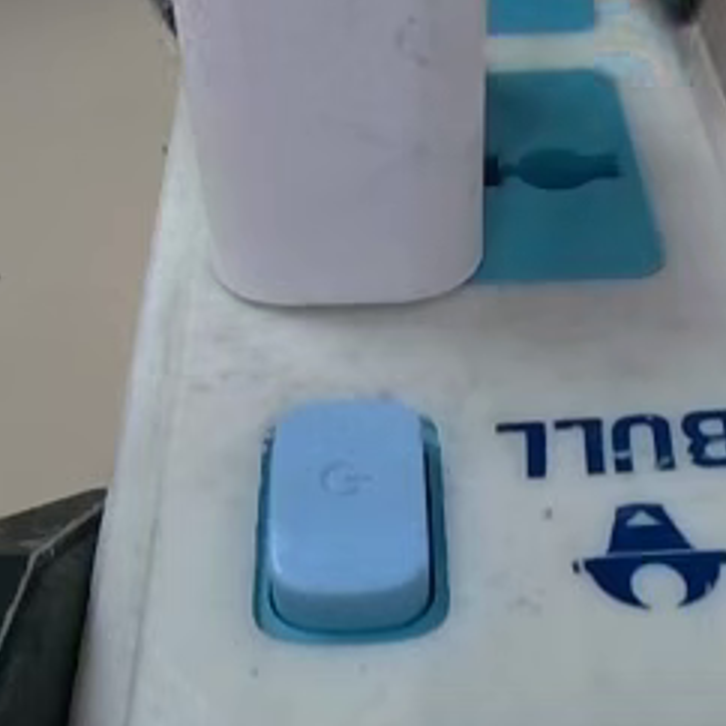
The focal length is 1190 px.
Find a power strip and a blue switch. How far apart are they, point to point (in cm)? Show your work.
Power strip: pixel (559, 646), depth ≈ 7.3 cm
Blue switch: pixel (346, 499), depth ≈ 7.8 cm
Difference in the image plane ≈ 1.6 cm
Depth difference = 7.8 - 7.3 = 0.5 cm
Straight-line distance = √(difference in the image plane² + depth difference²) = √(1.6² + 0.5²) = 1.7 cm
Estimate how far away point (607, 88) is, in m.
0.11
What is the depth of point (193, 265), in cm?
9.7
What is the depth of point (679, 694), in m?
0.07
